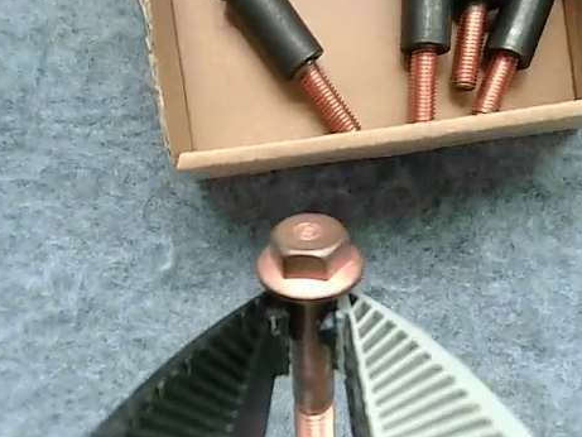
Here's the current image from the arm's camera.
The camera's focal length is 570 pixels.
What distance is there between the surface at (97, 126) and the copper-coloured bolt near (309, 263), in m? Straight line: 0.127 metres.
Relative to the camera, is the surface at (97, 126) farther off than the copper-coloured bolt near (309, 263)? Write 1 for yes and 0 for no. 1
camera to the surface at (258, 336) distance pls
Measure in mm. About 111 millimetres.
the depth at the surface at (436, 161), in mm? Close to 214 millimetres.
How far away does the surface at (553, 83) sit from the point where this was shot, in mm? Roughly 215 millimetres.
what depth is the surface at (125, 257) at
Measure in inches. About 8.2 inches from the camera.
